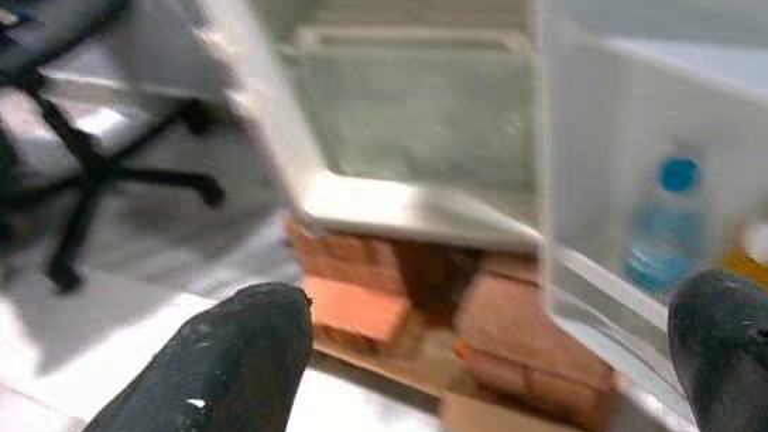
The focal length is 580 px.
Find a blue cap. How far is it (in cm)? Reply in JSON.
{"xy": [679, 168], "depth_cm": 44.4}
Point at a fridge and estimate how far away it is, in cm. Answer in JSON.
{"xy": [616, 48], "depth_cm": 38.3}
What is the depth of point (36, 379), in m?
1.06
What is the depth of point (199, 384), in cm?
6.4
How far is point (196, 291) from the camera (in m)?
1.13
